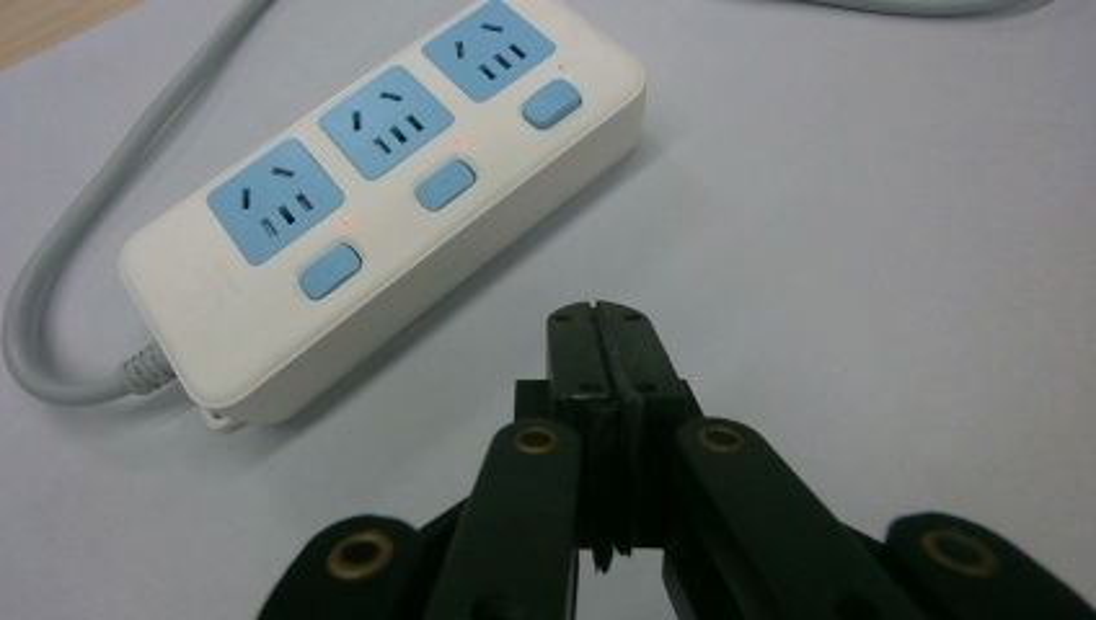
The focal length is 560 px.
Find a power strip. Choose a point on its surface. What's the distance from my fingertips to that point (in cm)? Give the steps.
Where the fingertips would meet: pixel (595, 347), depth ≈ 11.4 cm
Power strip: pixel (288, 267), depth ≈ 16.3 cm
Ahead = object depth - fingertip depth = 16.3 - 11.4 = 4.9 cm
Right of the fingertips ≈ -8.5 cm
Down from the fingertips ≈ -2.0 cm
Distance = √(ahead² + right² + down²) = √(4.9² + (-8.5)² + (-2.0)²) = 10.0 cm
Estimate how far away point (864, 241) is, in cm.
18.3
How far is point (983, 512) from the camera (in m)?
0.152
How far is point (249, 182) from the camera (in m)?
0.175
